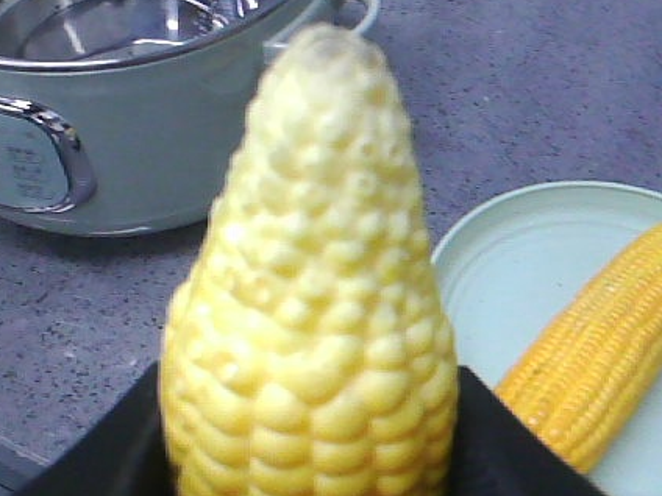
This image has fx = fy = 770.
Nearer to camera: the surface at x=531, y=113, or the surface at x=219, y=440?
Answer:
The surface at x=219, y=440.
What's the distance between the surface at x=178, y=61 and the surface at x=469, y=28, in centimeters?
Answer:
27.2 cm.
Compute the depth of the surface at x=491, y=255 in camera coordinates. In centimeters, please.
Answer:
41.3 cm.
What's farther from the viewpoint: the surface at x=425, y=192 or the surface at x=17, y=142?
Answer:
The surface at x=425, y=192.
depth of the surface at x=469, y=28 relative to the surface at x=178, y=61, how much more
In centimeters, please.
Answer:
20.6 cm.
